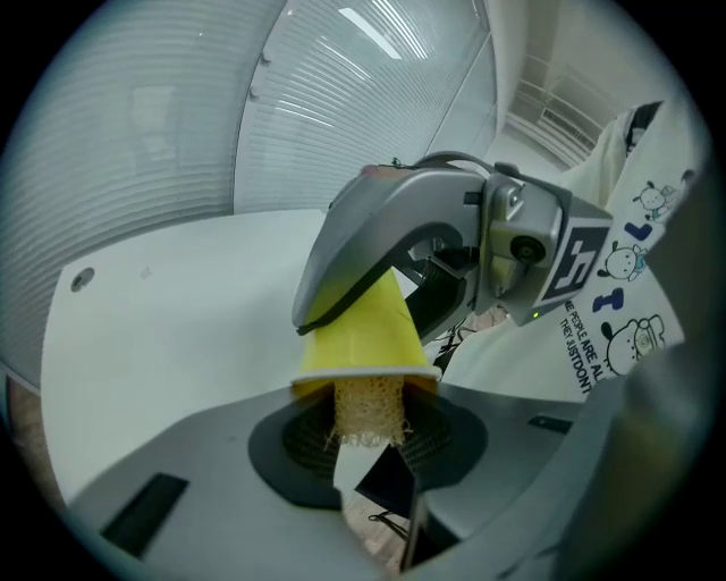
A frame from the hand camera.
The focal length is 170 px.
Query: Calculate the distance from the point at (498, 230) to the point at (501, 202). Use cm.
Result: About 1.8 cm, straight-line.
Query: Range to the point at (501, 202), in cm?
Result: About 8.1 cm from the camera.
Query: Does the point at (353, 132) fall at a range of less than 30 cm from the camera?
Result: no
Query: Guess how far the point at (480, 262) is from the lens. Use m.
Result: Around 0.107 m.
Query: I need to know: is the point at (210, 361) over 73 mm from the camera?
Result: yes
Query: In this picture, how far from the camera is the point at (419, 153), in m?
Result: The camera is 0.879 m from the point at (419, 153).
